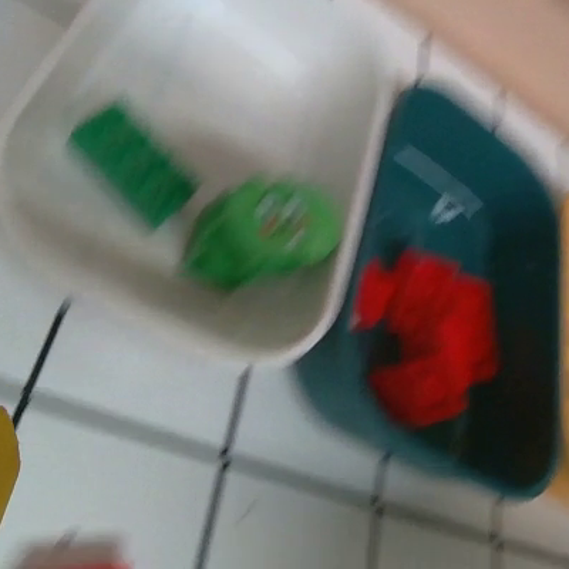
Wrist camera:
fingertip-to-white container at x=46, y=71 lateral offset (millimetres; count right as positive): -99
the teal container at x=515, y=228 L/R of the gripper: right
TCP to the white container at x=46, y=71 along tool axis (millimetres): 162
Own-frame vertical gripper shift toward the white container at x=46, y=71: up
